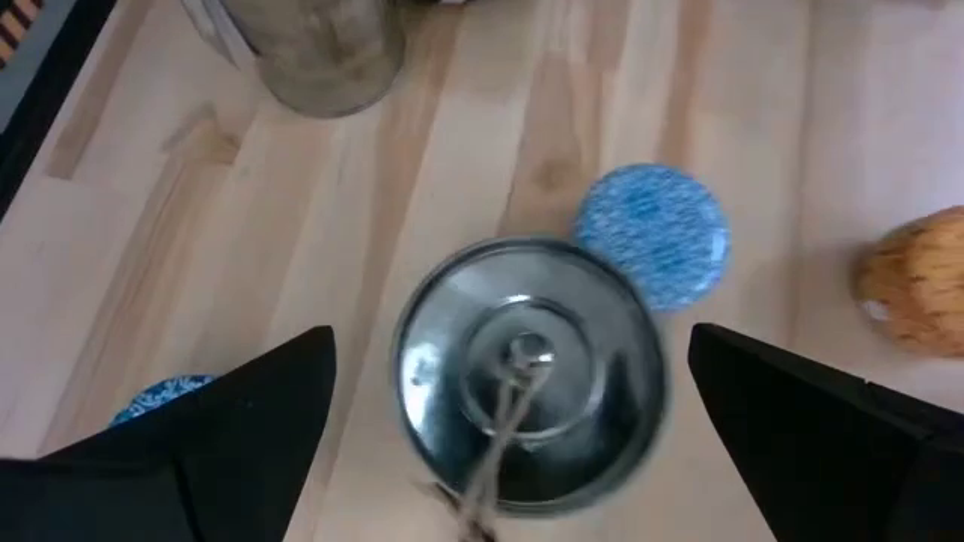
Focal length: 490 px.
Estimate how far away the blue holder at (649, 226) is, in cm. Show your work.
Actual size ≈ 6.0 cm
Opposite edges: (601, 178), (716, 282)
Size in the image = √((716 - 601)² + (282 - 178)²) = 155 px
Distance from the camera = focal length · actual size / size in the image = 490 · 6.0 / 155 = 19.0 cm
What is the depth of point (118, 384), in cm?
21.1
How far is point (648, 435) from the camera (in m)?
0.13
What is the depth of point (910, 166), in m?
0.24
